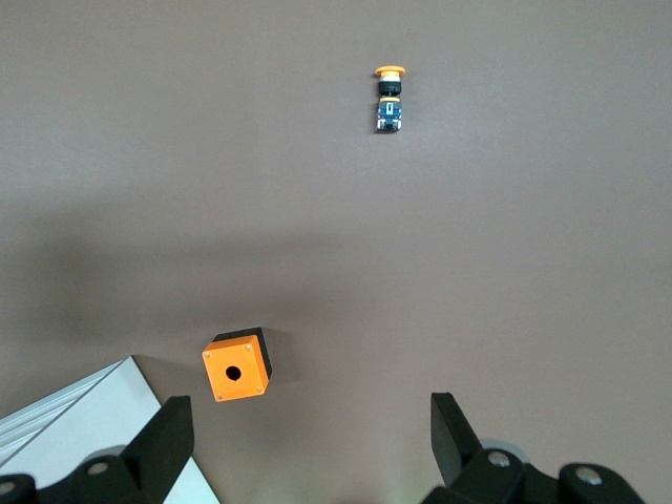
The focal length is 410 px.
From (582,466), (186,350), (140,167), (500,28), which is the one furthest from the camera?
(186,350)

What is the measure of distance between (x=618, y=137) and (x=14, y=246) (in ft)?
2.885

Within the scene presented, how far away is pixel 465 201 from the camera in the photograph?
567 millimetres

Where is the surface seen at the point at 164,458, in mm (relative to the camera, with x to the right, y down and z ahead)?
(-54, 64, 125)

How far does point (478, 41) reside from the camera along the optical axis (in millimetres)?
526

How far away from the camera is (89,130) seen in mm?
567

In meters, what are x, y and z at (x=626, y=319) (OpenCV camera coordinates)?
(0.424, 0.097, 0.592)

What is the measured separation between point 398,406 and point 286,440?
0.189m

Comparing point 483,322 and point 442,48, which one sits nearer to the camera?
point 442,48

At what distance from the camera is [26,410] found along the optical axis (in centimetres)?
61.7

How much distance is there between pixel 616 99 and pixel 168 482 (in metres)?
0.649

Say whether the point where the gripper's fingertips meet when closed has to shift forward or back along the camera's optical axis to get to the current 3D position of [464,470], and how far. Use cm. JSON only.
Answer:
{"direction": "back", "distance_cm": 6.0}

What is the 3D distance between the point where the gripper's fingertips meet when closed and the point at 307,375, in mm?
483

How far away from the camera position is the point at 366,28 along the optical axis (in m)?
0.528

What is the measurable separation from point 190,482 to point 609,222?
735 mm

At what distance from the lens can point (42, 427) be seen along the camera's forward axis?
1.445 feet

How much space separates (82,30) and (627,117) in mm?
740

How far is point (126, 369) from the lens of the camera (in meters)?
0.603

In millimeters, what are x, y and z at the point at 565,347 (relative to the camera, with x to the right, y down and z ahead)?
(340, 140, 604)

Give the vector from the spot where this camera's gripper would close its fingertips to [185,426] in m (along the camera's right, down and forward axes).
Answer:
(-0.044, 0.002, -0.020)

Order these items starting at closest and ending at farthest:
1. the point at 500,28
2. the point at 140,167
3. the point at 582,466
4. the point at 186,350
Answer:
the point at 582,466, the point at 500,28, the point at 140,167, the point at 186,350

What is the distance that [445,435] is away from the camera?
0.421 feet

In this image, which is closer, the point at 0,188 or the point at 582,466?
the point at 582,466

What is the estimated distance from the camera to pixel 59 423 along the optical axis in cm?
45.7

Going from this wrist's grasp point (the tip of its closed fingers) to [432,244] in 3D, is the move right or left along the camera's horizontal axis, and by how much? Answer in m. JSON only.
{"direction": "right", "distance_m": 0.145}

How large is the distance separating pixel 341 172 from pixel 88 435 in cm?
46.0

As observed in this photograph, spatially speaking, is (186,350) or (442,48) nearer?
(442,48)
